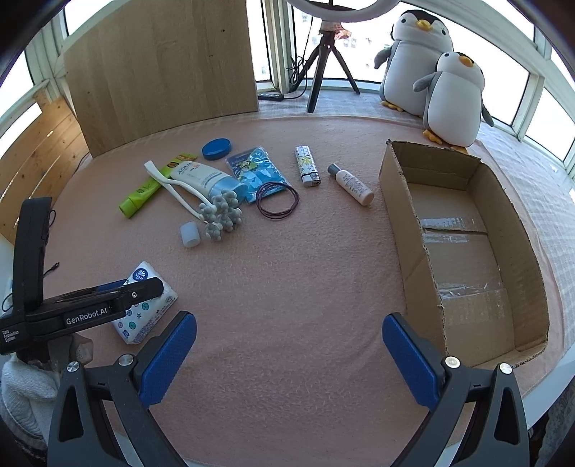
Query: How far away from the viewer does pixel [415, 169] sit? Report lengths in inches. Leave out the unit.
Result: 9.7
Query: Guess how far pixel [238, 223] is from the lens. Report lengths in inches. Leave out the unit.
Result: 9.7
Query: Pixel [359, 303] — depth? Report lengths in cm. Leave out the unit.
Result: 19.6
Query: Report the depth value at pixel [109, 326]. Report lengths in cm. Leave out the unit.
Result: 19.4
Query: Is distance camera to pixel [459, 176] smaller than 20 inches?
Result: Yep
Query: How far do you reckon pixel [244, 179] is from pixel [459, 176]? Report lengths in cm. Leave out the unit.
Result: 31.2
